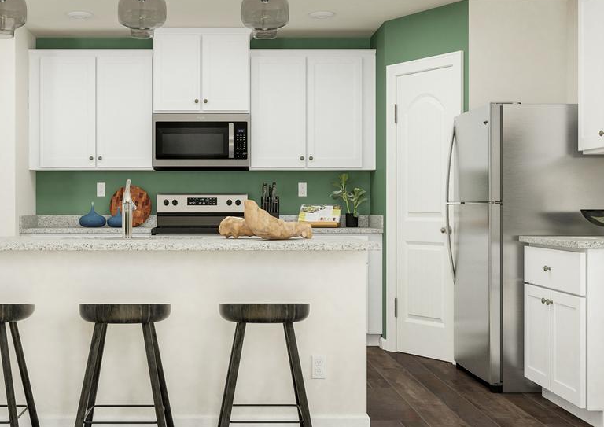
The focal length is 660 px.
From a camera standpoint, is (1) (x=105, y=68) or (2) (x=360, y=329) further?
(1) (x=105, y=68)

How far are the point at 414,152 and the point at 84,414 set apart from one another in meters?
3.04

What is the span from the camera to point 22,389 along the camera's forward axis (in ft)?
10.2

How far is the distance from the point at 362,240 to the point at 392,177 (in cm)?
202

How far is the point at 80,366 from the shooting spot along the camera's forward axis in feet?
10.2

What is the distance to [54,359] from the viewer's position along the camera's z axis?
310 cm

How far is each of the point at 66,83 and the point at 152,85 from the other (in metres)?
0.70

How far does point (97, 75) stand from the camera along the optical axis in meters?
5.25

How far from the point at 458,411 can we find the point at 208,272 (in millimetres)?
1499

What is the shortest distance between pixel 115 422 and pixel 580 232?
2.71 meters

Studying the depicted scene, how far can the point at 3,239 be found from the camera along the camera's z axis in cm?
324

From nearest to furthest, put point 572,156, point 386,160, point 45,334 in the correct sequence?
1. point 45,334
2. point 572,156
3. point 386,160

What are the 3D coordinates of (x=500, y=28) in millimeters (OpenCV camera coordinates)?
(1363, -1270, 4580)

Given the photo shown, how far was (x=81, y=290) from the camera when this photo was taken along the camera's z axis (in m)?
3.10

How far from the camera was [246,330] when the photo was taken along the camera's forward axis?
316 cm

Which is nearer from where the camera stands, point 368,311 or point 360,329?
point 360,329

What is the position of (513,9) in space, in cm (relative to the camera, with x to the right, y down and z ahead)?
(146, -140, 459)

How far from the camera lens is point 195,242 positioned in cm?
299

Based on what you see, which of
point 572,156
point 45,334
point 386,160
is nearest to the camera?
point 45,334

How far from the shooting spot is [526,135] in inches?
152

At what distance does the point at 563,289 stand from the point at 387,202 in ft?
6.13

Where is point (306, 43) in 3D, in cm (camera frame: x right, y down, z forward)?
(4, -144, 562)
